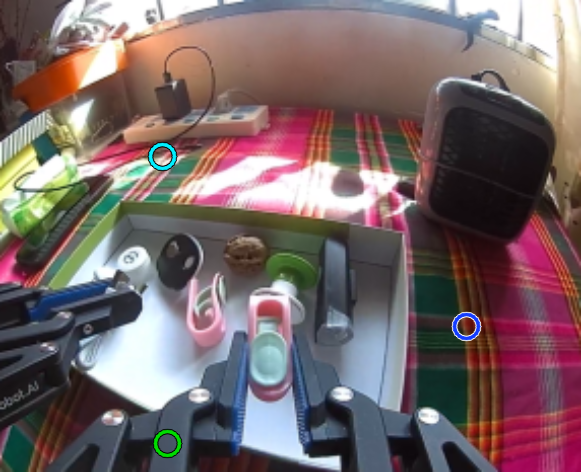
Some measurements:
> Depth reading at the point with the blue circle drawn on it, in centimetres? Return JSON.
{"result_cm": 16.3}
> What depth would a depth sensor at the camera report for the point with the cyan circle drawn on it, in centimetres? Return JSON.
{"result_cm": 37.0}
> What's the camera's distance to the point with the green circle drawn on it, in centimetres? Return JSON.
{"result_cm": 5.0}
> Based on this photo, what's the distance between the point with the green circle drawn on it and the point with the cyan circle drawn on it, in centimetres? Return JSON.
{"result_cm": 39.3}
